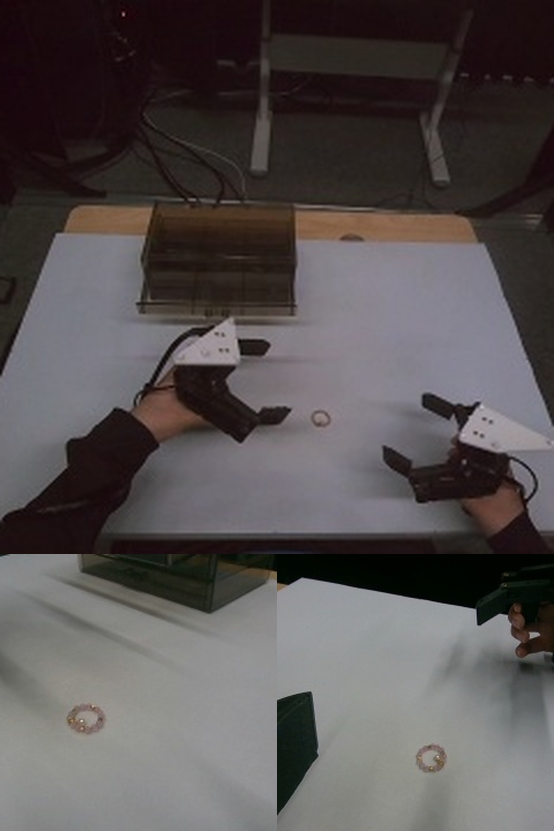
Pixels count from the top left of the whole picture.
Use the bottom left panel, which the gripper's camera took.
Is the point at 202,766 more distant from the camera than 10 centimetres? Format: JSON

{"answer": true}

